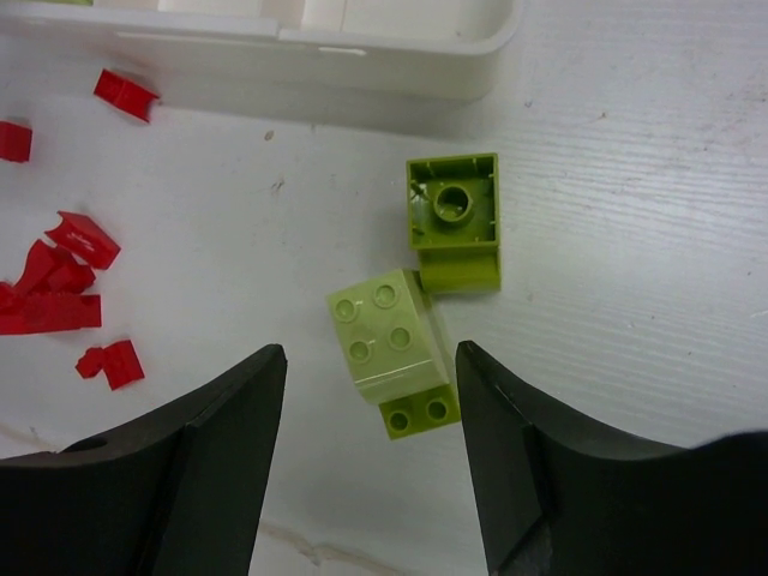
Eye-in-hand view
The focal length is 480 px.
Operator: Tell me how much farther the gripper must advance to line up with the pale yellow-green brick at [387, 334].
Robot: 17 millimetres
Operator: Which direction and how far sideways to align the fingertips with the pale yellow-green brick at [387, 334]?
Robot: 6 millimetres right
